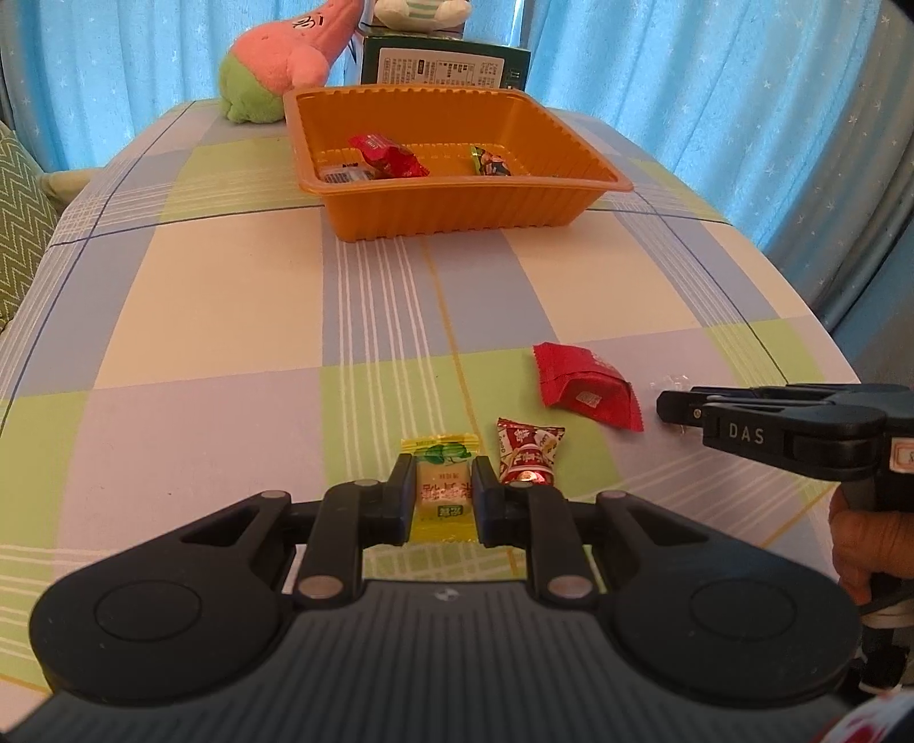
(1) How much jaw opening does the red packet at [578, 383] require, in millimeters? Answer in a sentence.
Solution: The breadth of the red packet at [578, 383] is about 32 millimeters.
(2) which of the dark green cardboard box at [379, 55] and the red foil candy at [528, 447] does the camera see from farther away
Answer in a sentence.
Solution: Of the dark green cardboard box at [379, 55] and the red foil candy at [528, 447], the one farther from the camera is the dark green cardboard box.
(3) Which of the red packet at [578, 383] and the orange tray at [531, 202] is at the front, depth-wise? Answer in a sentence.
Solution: Of the orange tray at [531, 202] and the red packet at [578, 383], the one nearer the lens is the red packet.
